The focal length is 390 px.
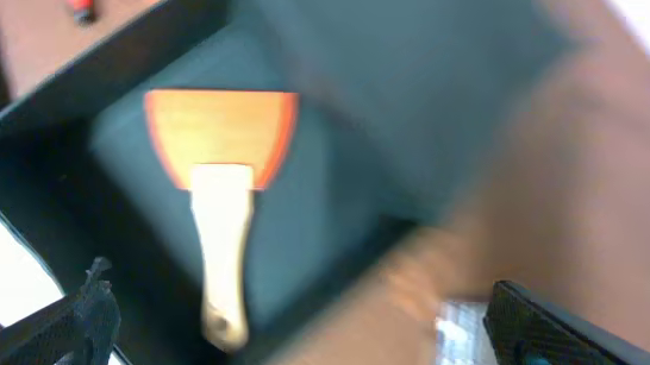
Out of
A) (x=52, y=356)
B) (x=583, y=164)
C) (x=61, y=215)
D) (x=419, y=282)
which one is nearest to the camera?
(x=52, y=356)

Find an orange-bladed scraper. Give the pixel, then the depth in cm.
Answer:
(220, 172), 26.9 cm

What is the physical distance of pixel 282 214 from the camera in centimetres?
29.4

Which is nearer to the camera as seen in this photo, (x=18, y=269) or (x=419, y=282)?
(x=18, y=269)

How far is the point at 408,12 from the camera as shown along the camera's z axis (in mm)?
319

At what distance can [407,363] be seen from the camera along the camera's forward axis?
12.60 inches

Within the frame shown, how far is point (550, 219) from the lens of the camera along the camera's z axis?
357 mm

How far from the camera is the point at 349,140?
292mm

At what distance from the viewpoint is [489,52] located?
0.343 m

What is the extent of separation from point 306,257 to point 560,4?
328 millimetres

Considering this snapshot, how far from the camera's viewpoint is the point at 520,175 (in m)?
0.350

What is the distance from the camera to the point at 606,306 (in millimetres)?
369

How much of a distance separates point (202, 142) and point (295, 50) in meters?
0.093

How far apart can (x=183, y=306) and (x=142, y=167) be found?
105mm

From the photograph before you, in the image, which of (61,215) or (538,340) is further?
(61,215)

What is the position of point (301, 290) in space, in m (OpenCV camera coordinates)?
(-0.018, 0.082, 0.296)

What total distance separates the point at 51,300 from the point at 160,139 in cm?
13.4

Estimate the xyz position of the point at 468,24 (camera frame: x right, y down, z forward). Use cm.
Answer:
(12.3, -13.7, 33.7)
